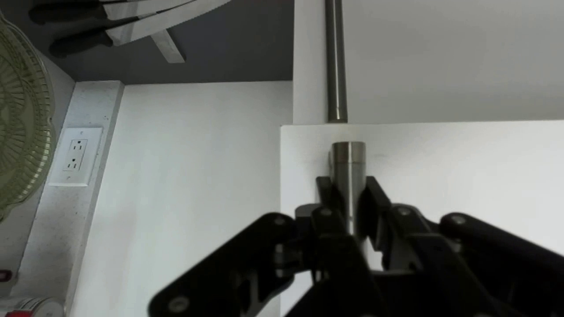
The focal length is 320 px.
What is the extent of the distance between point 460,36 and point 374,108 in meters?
0.111

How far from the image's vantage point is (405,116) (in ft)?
0.903

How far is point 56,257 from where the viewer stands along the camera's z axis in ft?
1.871

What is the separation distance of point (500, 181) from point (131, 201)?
60.0 centimetres

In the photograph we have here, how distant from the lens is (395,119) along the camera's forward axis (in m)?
0.275

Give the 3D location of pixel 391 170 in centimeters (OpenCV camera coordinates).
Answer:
(6.2, 0.6, 18.7)

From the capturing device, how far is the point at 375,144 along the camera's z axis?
190 mm

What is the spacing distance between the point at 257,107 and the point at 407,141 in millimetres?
505

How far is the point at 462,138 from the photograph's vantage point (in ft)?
0.618

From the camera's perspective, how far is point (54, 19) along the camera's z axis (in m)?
0.500

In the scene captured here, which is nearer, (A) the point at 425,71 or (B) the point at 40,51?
(A) the point at 425,71

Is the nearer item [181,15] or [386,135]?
[386,135]

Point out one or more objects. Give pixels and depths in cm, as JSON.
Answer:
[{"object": "door", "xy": [449, 185], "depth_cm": 18.5}, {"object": "handle", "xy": [348, 173], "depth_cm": 15.2}]

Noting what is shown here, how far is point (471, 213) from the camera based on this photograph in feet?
0.598

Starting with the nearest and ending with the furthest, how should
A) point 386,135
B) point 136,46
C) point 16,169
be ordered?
point 386,135
point 16,169
point 136,46

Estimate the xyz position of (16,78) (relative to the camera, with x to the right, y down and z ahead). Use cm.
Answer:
(-26.2, -8.0, 31.7)

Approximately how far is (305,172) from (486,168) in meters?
0.103

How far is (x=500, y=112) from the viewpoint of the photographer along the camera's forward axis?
0.876 ft
